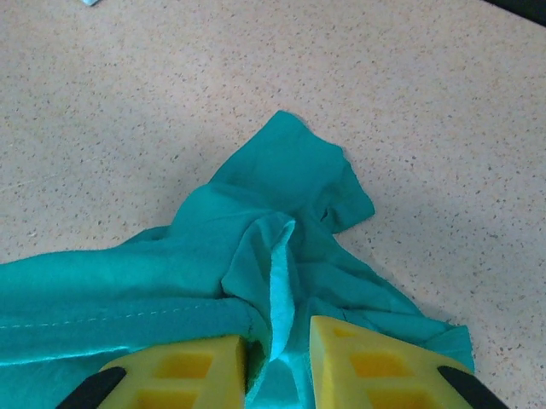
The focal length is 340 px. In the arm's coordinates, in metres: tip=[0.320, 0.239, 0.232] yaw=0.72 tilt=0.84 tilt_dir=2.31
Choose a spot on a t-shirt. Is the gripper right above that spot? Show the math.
T-shirt: at (281, 179)
Where the gripper would land: (279, 331)
Gap right in the image ≈ 0.001 m
Gap up in the image ≈ 0.152 m
Image right, in the arm's axes = (cos(yaw), sin(yaw)) = (cos(0.72), sin(0.72)) = (0.752, 0.659)
Image up, in the arm's axes = (-sin(yaw), cos(yaw)) = (-0.659, 0.752)
Move = gap right × image right + gap up × image up = 0.001 × (0.752, 0.659) + 0.152 × (-0.659, 0.752) = (-0.099, 0.115) m
Goal = tip + move = (0.320, 0.239) + (-0.099, 0.115) = (0.221, 0.354) m
Distance to move = √((-0.099)² + 0.115²) = 0.152 m
Lined up (within 0.02 m)? 0.152 ≥ 0.02, so no
